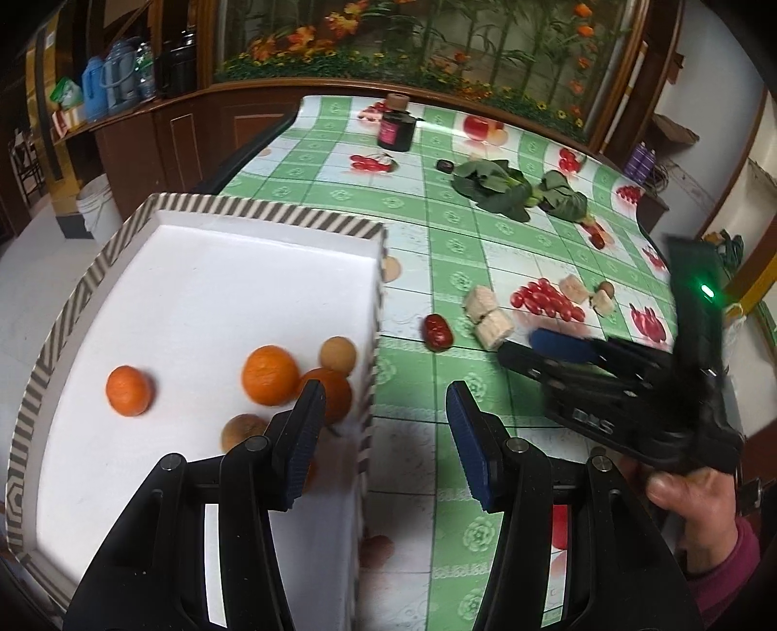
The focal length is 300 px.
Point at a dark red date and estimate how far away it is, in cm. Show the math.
Position in the image: (435, 331)
Edges: (428, 315), (444, 350)
Size in the image = √((444 − 428)² + (350 − 315)²) = 38 px
Physical size ≈ 2.7 cm
Distance from the camera = focal length × physical size / size in the image = 300 × 2.7 / 38 = 21.3 cm
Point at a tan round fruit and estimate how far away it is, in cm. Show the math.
Position in the image: (338, 351)
Edges: (321, 347), (356, 360)
Size in the image = √((356 − 321)² + (360 − 347)²) = 37 px
Physical size ≈ 2.2 cm
Distance from the camera = focal length × physical size / size in the image = 300 × 2.2 / 37 = 17.8 cm
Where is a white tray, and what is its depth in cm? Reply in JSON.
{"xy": [195, 283], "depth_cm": 19.8}
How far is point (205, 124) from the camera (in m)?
0.937
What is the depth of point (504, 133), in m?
0.464
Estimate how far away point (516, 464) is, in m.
0.069
